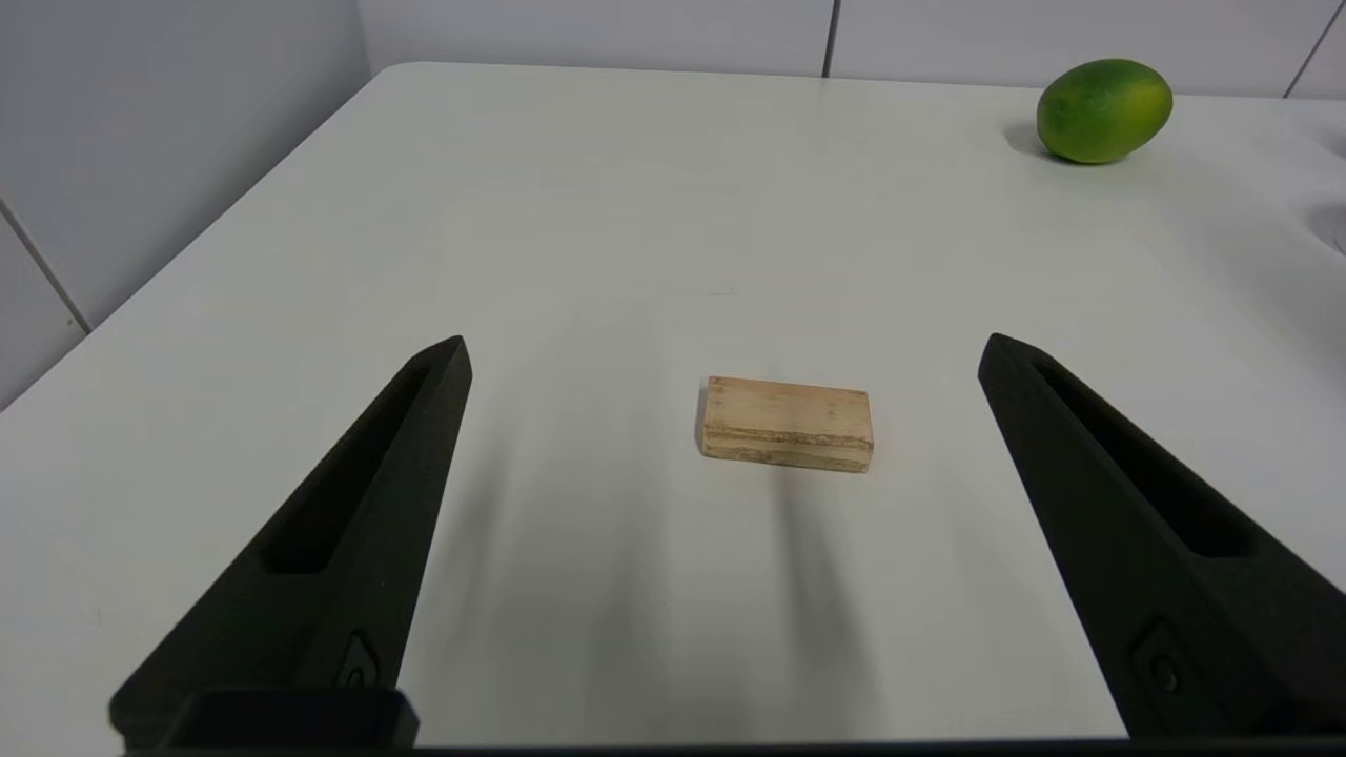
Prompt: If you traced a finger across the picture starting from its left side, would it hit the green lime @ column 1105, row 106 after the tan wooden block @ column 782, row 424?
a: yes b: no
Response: a

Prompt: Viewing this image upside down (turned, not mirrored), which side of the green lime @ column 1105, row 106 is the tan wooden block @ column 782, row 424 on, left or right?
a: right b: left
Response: a

